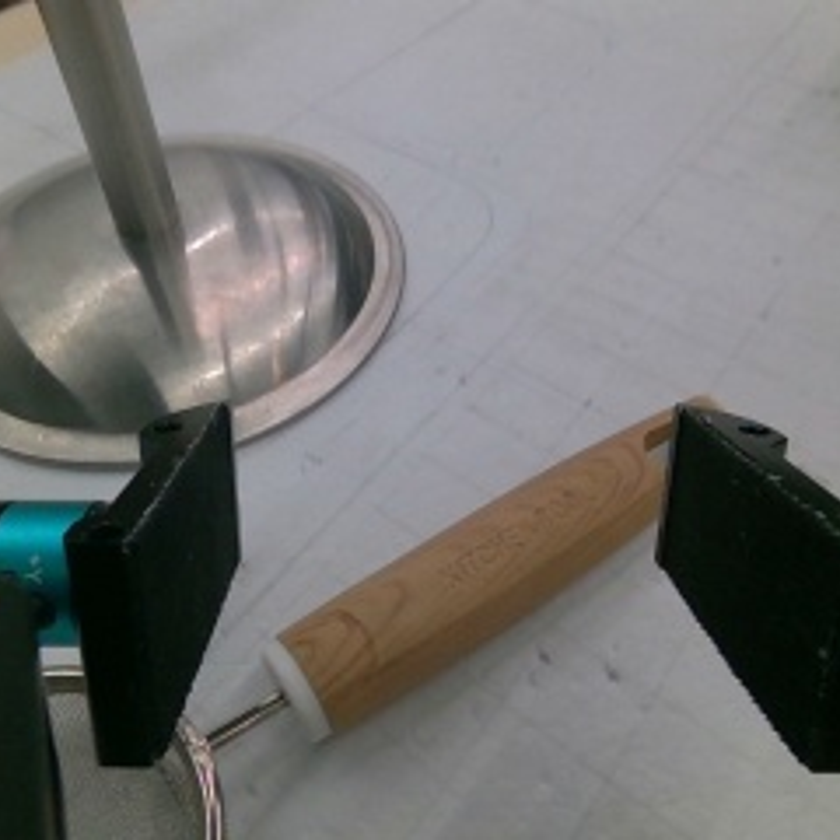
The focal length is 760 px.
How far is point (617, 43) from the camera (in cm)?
32.6
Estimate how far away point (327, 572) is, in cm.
17.3
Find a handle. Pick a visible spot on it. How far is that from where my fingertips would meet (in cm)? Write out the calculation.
Where the fingertips would meet: pixel (443, 470), depth ≈ 11.4 cm
Handle: pixel (446, 596), depth ≈ 14.9 cm
Forward = object depth − fingertip depth = 14.9 − 11.4 = 3.5 cm
Right of the fingertips ≈ 0.4 cm
Down from the fingertips ≈ 2.7 cm
Straight-line distance = √(forward² + right² + down²) = √(3.5² + 0.4² + 2.7²) = 4.4 cm
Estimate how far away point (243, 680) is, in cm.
15.7
